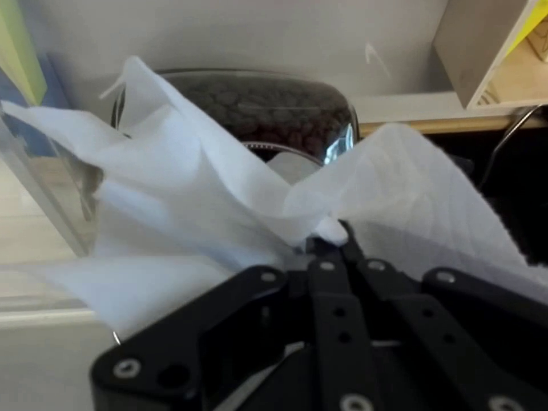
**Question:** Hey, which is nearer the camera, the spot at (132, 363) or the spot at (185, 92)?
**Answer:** the spot at (132, 363)

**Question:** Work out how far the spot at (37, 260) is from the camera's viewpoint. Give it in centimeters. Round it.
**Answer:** 38 cm

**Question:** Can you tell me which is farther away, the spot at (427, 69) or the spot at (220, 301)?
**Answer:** the spot at (427, 69)

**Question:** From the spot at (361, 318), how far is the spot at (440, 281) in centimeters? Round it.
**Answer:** 4 cm

